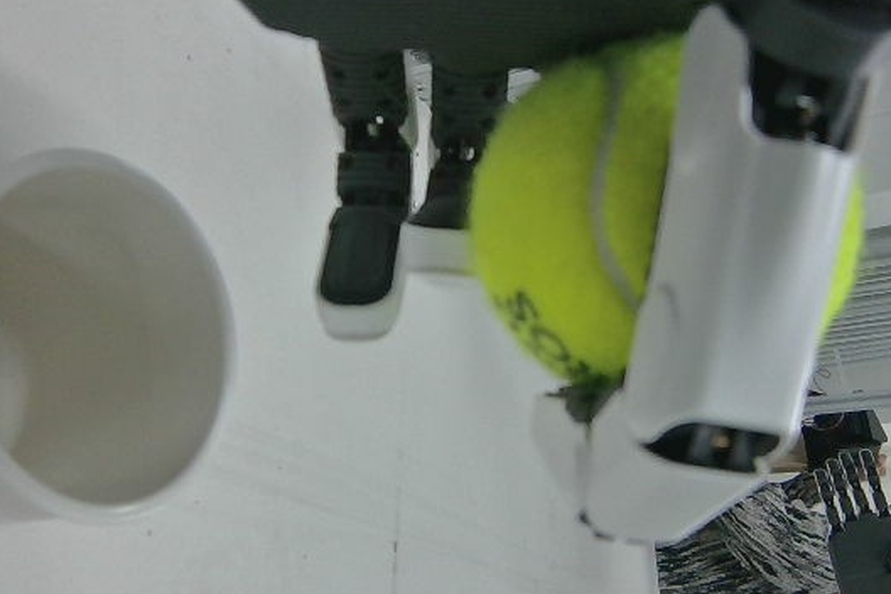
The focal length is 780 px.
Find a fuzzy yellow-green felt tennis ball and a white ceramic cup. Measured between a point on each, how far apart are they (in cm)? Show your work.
Fuzzy yellow-green felt tennis ball: pixel (613, 215), depth: about 10.2 cm
White ceramic cup: pixel (81, 341), depth: about 26.2 cm
Difference across the image: about 15.5 cm
Depth difference = 26.2 - 10.2 = 16.0 cm
Total distance = sqrt(difference across the image^2 + depth difference^2) = sqrt(15.5^2 + 16.0^2) = 22.3 cm
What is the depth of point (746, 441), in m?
0.096
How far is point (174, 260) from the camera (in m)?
0.238
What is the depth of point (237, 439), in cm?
38.2
